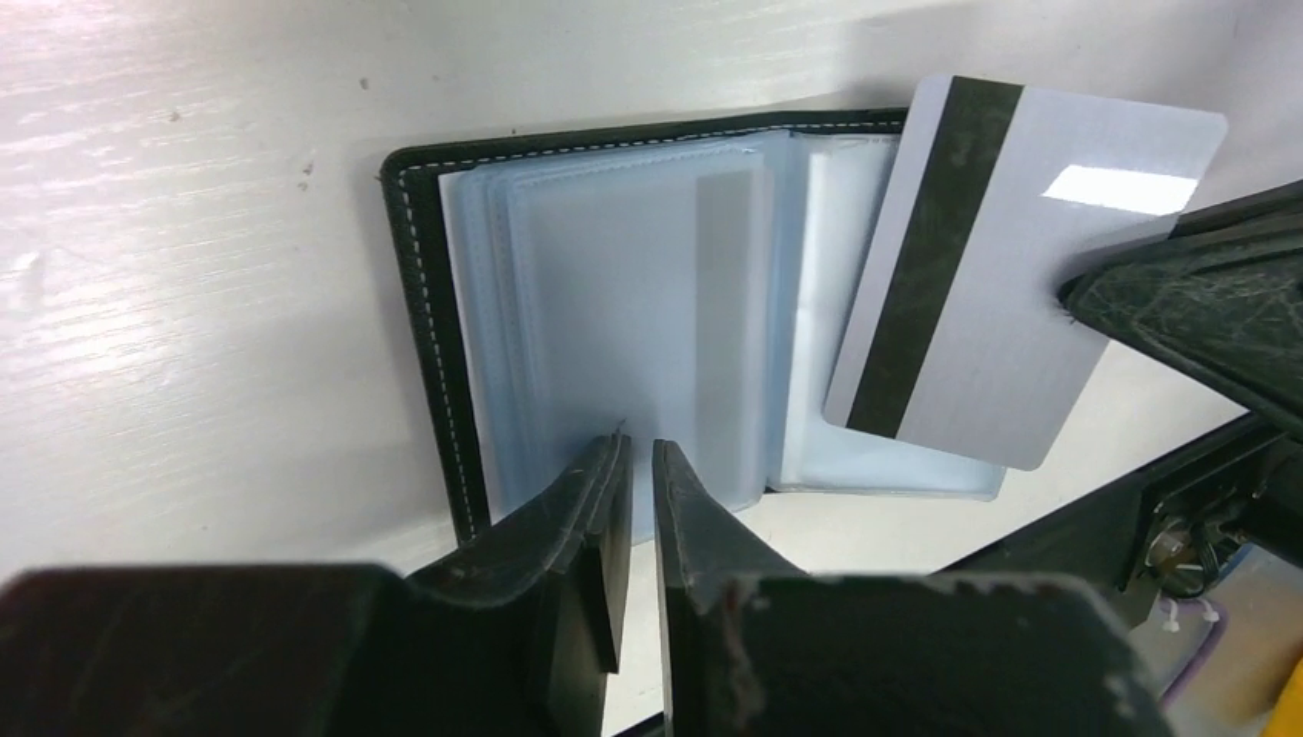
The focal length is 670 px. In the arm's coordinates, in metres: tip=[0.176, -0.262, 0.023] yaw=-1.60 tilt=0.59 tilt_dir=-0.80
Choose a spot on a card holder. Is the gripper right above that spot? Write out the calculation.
Card holder: pixel (613, 261)
Where the gripper would land: (631, 439)
Gap right in the image: about -0.003 m
Gap up in the image: about 0.043 m
Image right, in the arm's axes = (cos(yaw), sin(yaw)) = (cos(-1.60), sin(-1.60)) = (-0.029, -1.000)
Image up, in the arm's axes = (-sin(yaw), cos(yaw)) = (1.000, -0.029)
Move = gap right * image right + gap up * image up = -0.003 * (-0.029, -1.000) + 0.043 * (1.000, -0.029) = (0.043, 0.002) m
New position = tip + move = (0.176, -0.262) + (0.043, 0.002) = (0.219, -0.260) m
Length of the move = sqrt(0.043^2 + 0.002^2) = 0.043 m
Lined up (within 0.02 m)? 0.043 >= 0.02, so no
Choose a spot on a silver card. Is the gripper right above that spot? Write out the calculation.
Silver card: pixel (1045, 261)
Where the gripper would land: (631, 439)
Gap right in the image: about 0.082 m
Gap up in the image: about 0.040 m
Image right, in the arm's axes = (cos(yaw), sin(yaw)) = (cos(-1.60), sin(-1.60)) = (-0.029, -1.000)
Image up, in the arm's axes = (-sin(yaw), cos(yaw)) = (1.000, -0.029)
Move = gap right * image right + gap up * image up = 0.082 * (-0.029, -1.000) + 0.040 * (1.000, -0.029) = (0.038, -0.083) m
New position = tip + move = (0.176, -0.262) + (0.038, -0.083) = (0.214, -0.345) m
Length of the move = sqrt(0.038^2 + (-0.083)^2) = 0.091 m
Lined up (within 0.02 m)? 0.091 >= 0.02, so no
